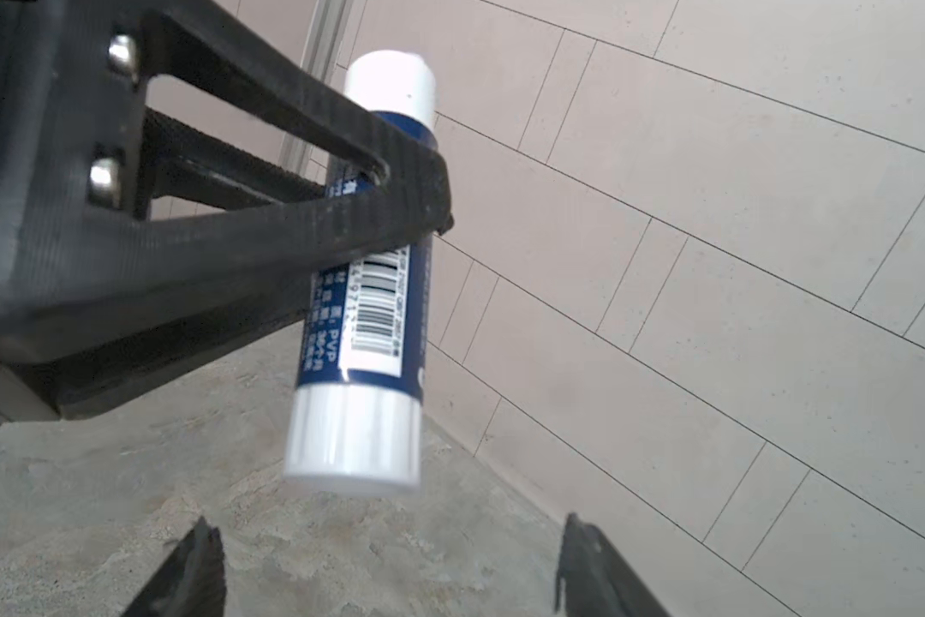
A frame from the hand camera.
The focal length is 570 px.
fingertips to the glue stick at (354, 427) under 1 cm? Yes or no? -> No
